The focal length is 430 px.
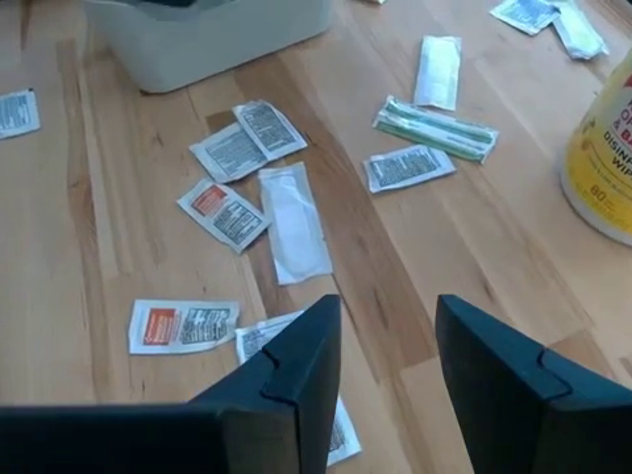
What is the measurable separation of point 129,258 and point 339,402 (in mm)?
159

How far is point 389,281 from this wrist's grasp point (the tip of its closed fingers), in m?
0.154

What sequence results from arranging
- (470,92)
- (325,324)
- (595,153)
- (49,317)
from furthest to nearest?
(470,92) → (49,317) → (595,153) → (325,324)

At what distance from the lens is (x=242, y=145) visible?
12.59 inches

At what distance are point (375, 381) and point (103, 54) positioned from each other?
35.4 cm

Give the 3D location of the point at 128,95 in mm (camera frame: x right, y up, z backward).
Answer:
(-150, 114, -355)

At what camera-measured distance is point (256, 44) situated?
355mm

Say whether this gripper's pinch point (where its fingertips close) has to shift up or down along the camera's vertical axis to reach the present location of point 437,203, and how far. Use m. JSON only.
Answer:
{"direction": "up", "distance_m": 0.041}

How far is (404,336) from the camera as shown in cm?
24.3

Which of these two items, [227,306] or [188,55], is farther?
[188,55]

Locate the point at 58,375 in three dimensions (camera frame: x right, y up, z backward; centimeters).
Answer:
(-14.1, -7.7, -24.7)

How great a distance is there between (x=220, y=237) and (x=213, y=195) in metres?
0.033

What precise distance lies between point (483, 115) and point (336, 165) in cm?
12.5

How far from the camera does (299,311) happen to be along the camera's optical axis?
0.253 metres

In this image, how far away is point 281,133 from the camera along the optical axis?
32.3 cm

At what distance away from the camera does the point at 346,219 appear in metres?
0.284

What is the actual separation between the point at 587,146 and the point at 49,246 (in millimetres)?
346

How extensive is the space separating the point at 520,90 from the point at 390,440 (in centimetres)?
28.4

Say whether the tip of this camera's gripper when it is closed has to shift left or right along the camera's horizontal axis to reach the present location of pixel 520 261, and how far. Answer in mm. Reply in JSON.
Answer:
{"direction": "right", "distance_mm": 110}

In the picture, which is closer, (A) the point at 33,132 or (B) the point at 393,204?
(B) the point at 393,204

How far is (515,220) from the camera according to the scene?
274mm

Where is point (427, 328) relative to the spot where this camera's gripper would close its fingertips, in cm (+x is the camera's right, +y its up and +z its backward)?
(4.5, -3.5, -13.6)

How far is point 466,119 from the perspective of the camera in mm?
321

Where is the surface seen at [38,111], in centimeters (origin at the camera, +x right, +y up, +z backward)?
(-21.6, 9.9, -35.2)

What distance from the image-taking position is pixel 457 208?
282mm

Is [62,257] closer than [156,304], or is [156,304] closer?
[156,304]

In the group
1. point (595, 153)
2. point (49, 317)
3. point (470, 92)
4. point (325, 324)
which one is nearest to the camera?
point (325, 324)
